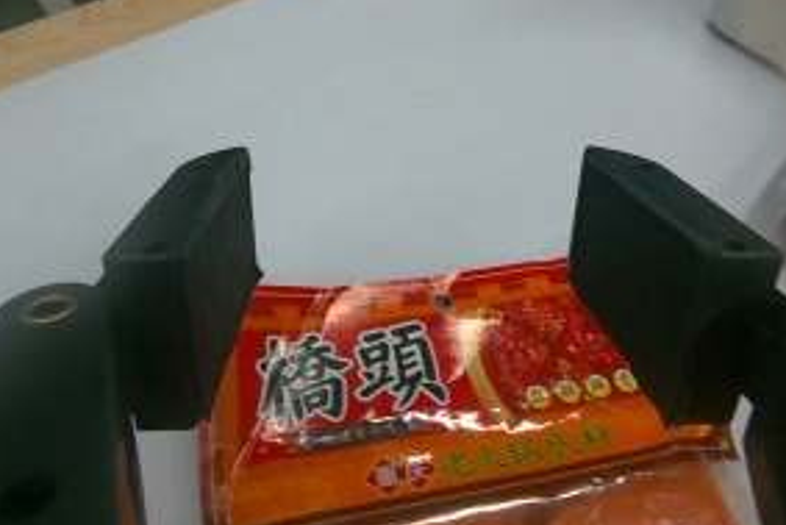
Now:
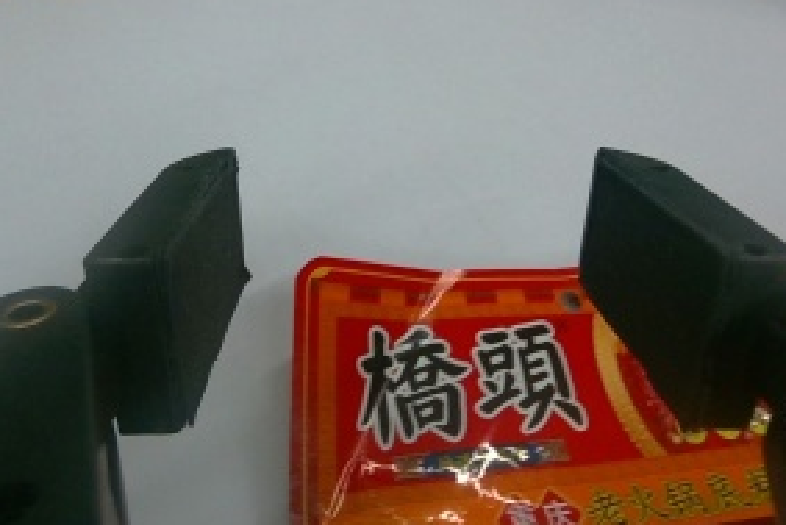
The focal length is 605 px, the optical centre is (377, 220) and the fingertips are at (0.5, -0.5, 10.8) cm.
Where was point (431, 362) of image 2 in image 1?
[319, 360]
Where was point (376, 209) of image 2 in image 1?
[284, 242]
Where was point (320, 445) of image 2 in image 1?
[225, 433]
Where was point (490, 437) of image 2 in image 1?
[366, 416]
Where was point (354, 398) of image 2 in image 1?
[253, 393]
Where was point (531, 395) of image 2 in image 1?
[403, 381]
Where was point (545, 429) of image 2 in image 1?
[413, 406]
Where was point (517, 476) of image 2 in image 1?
[386, 444]
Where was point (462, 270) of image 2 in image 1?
[349, 285]
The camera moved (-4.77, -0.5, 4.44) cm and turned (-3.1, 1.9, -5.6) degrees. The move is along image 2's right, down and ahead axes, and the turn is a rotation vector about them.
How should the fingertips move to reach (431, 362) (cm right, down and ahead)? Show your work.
In image 1: (319, 360)
Lens distortion: small
With the camera's turn undone = (319, 360) rotated by (3.1, -1.9, 5.6) degrees = (288, 319)
Disparity in x = 288 - 431 = -143 px
Pixels from centre = 288 - 377 = -89 px
Depth = (focal length * move right - pixels from centre * move ahead) / disparity = (605 * (-4.77) - (-89) * 4.44) / (-143) = (-2885.85 - (-395.16)) / (-143) = -2490.69 / (-143) = 17.4 cm
Right of the camera = (x - centre x) * depth / focal length = (431 - 377) * 17.4 / 605 = 1.6 cm
Down from the camera = (y - centre y) * depth / focal length = (362 - 220) * 17.4 / 605 = 4.1 cm
From the fingertips = (right, down, depth) - fingertips = (1.6, 4.1, 17.4) - (0.5, -0.5, 10.8) = (1.1, 4.6, 6.6) cm
Between the fingers? no
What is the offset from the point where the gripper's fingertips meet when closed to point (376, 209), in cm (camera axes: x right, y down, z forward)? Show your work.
In image 1: (284, 242)
Lens distortion: small
With the camera's turn undone = (284, 242) rotated by (3.1, -1.9, 5.6) degrees = (263, 199)
Disparity in x = 263 - 376 = -113 px
Pixels from centre = 263 - 377 = -114 px
Depth = (focal length * move right - pixels from centre * move ahead) / disparity = (605 * (-4.77) - (-114) * 4.44) / (-113) = (-2885.85 - (-506.16)) / (-113) = -2379.69 / (-113) = 21.1 cm
Right of the camera = (x - centre x) * depth / focal length = (376 - 377) * 21.1 / 605 = 0.0 cm
Down from the camera = (y - centre y) * depth / focal length = (209 - 220) * 21.1 / 605 = -0.4 cm
From the fingertips = (right, down, depth) - fingertips = (0.0, -0.4, 21.1) - (0.5, -0.5, 10.8) = (-0.5, 0.1, 10.3) cm
Between the fingers? no
